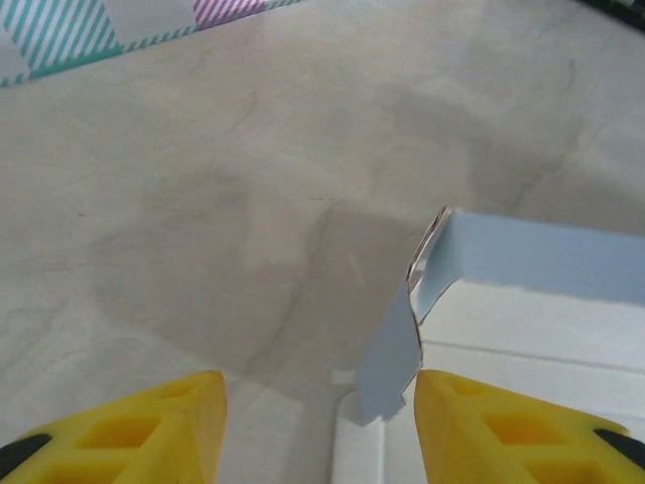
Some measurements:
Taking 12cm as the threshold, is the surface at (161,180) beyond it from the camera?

yes

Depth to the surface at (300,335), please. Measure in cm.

roughly 25.2cm

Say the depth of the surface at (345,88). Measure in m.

roughly 0.386m

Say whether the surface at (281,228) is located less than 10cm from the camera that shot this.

no

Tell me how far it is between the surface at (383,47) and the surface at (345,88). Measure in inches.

roughly 3.3in

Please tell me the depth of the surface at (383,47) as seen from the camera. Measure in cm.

roughly 42.5cm

